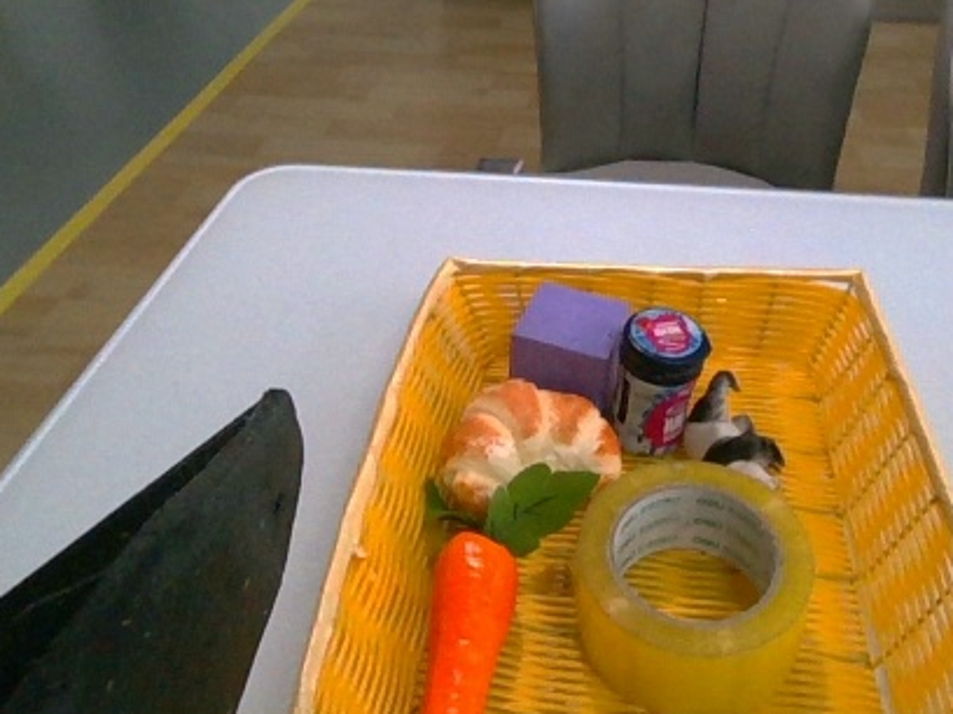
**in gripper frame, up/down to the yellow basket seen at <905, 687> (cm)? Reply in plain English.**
Just 31.5cm down.

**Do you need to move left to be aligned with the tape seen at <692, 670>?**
no

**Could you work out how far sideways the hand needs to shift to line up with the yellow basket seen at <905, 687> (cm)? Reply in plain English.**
Best guess: 13.7cm to the right.

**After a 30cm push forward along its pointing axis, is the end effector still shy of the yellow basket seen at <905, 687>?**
no

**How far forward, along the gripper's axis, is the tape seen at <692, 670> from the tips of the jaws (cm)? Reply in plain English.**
16.9cm.

